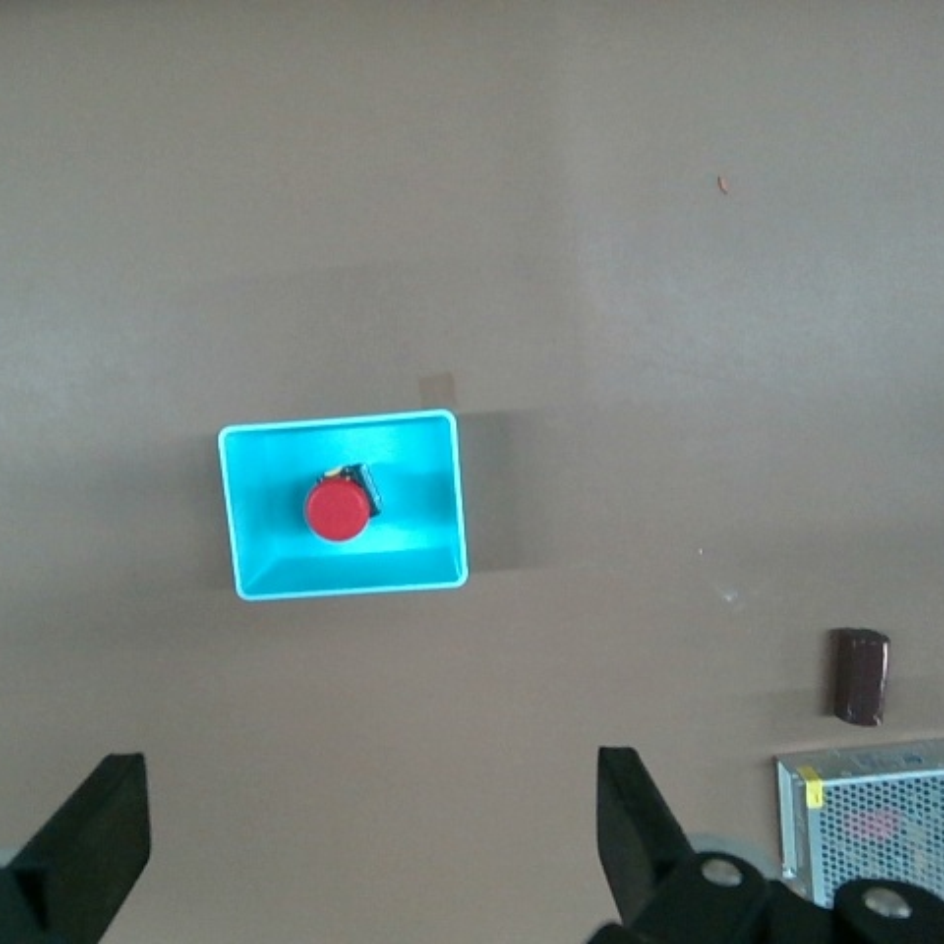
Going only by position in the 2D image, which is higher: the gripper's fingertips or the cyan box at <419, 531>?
the cyan box at <419, 531>

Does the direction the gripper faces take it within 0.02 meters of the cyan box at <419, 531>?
yes

